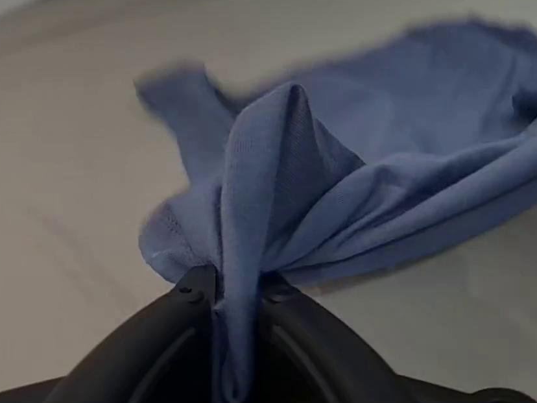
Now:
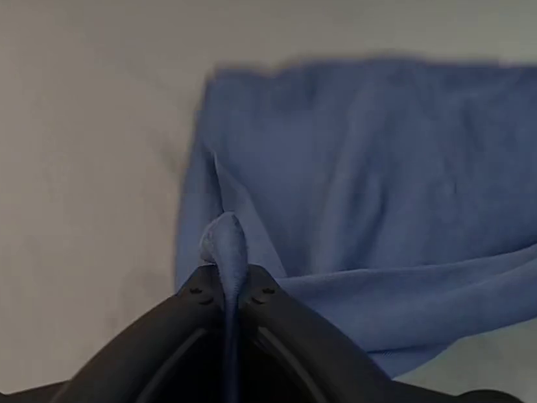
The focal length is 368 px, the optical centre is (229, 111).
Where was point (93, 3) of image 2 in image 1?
[1, 100]
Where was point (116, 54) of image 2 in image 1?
[23, 149]
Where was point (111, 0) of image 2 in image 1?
[16, 93]
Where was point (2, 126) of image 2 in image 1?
out of view
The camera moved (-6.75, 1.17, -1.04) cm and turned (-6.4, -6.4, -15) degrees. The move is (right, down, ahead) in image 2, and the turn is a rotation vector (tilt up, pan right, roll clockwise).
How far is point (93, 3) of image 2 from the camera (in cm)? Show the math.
Same point in image 1: (1, 100)
Lens distortion: too large to triangulate
Depth: about 59.9 cm
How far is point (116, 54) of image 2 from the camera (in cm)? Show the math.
Same point in image 1: (23, 149)
Lens distortion: too large to triangulate
Depth: about 47.1 cm
